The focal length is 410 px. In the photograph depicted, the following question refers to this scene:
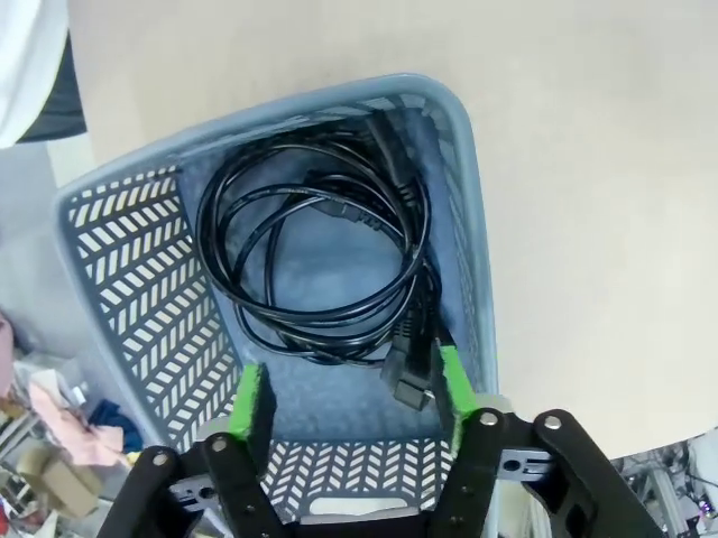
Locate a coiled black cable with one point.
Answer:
(414, 240)

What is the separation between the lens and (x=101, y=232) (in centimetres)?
22.1

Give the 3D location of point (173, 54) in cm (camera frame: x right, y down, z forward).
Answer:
(-14.4, -16.9, 25.7)

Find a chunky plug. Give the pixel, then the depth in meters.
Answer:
(406, 376), 0.274 meters

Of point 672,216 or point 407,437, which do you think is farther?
point 407,437

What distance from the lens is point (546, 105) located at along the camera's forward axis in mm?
234

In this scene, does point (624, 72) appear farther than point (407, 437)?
No

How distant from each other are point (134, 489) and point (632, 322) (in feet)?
1.14

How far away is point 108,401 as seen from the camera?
1.90 metres

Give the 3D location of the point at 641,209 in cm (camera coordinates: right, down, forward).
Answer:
(20.7, -4.9, 24.8)

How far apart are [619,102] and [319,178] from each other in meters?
0.22

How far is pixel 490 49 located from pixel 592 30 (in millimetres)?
76

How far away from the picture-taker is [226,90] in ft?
0.87

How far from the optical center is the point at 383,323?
11.55 inches

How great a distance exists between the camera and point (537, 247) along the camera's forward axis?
0.28 meters

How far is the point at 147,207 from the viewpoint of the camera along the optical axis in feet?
0.87

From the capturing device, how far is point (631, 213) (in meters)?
0.25

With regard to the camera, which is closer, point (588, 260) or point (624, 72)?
point (624, 72)

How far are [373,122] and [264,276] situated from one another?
146 mm
